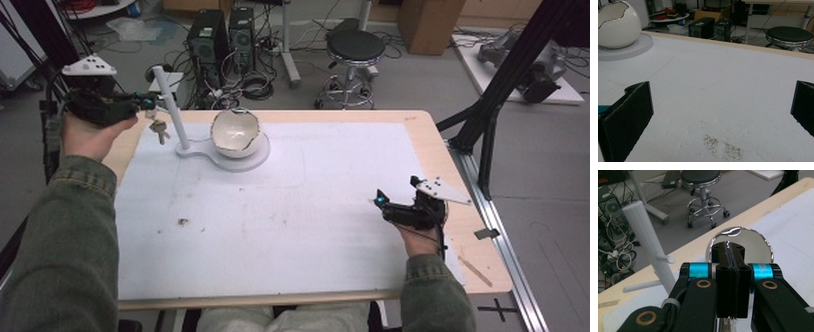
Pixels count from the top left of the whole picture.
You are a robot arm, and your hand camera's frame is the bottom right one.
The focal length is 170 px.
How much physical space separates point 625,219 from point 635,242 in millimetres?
262

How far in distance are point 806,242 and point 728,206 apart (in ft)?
4.580

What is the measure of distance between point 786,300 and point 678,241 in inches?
57.90

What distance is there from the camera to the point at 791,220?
0.519m

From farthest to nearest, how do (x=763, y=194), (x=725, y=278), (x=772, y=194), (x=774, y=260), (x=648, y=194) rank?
(x=648, y=194)
(x=763, y=194)
(x=772, y=194)
(x=774, y=260)
(x=725, y=278)

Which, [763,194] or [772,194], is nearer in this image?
[772,194]

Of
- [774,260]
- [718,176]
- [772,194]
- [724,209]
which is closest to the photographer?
[774,260]

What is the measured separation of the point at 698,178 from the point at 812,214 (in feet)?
2.943

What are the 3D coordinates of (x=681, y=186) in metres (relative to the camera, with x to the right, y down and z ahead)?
(-0.312, -0.834, 2.189)

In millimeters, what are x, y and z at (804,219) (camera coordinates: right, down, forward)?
(306, -99, 519)

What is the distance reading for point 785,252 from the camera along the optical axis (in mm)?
439

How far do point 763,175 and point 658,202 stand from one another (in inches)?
52.47

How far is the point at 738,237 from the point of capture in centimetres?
36.8

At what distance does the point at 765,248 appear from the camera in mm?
346

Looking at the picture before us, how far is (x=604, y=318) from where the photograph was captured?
1.208 ft

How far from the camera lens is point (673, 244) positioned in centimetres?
148.7

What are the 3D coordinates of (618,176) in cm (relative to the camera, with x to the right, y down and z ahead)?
(-126.1, -106.6, 244.9)

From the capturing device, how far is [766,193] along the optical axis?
74.17 inches

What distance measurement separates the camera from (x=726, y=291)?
0.084 metres

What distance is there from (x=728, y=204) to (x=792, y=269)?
4.955ft

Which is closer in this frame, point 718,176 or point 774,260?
point 774,260

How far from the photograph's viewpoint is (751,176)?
2.206 m

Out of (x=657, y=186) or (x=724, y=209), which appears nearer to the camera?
(x=724, y=209)
